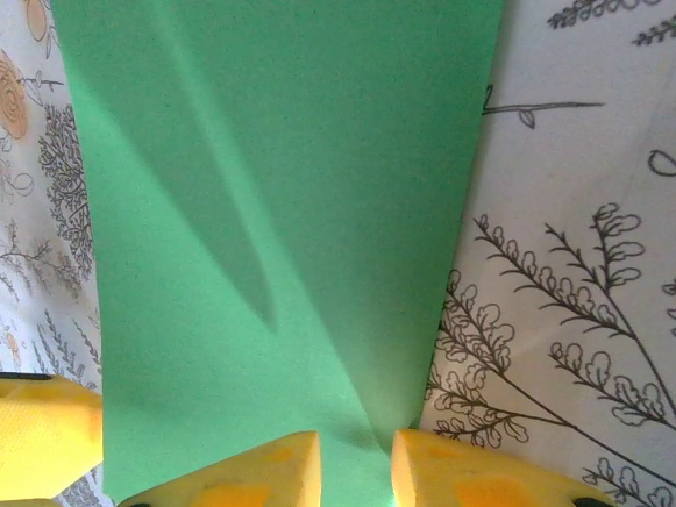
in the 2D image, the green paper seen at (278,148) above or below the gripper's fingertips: above
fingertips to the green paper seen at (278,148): 6 cm
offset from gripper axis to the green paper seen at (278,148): 2 cm to the left; 6 cm up
